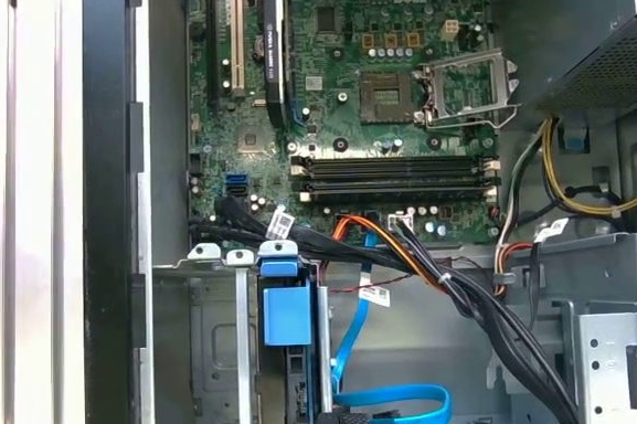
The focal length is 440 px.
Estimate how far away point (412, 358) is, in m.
0.358
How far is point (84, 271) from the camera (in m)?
0.183
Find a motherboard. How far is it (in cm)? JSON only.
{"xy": [338, 105], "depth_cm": 34.9}
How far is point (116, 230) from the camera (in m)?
0.184
